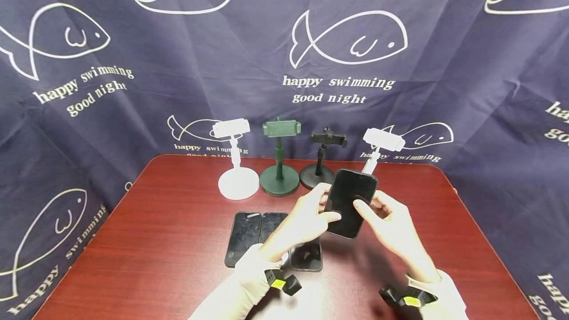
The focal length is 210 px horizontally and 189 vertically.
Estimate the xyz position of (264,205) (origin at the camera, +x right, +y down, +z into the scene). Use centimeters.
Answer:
(-4.2, 14.5, 59.5)

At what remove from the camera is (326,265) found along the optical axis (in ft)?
1.58

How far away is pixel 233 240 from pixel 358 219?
305 millimetres

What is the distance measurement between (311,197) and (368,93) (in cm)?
32.6

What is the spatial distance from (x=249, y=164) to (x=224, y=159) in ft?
0.34

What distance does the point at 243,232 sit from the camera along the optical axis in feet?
1.74

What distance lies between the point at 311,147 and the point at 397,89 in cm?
29.2

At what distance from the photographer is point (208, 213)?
1.898ft

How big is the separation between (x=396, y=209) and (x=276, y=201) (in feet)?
1.09

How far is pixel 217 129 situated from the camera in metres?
0.46

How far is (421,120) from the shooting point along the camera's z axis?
0.56 m

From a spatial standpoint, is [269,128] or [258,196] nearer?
[269,128]

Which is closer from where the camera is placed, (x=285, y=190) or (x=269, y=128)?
(x=269, y=128)

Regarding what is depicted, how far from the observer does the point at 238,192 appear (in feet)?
1.98

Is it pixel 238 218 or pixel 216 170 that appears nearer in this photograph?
pixel 238 218

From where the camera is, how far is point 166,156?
0.78 m

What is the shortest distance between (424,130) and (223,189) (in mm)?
622

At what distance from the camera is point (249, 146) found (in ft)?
2.24

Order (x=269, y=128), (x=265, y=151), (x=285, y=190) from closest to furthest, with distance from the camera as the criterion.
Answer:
(x=269, y=128), (x=285, y=190), (x=265, y=151)

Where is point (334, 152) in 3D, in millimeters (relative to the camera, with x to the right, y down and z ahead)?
(179, -26, 684)

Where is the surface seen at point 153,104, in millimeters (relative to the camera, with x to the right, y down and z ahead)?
(-361, -176, 599)

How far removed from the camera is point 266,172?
66.6 cm

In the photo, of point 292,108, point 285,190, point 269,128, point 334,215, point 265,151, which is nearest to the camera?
point 334,215
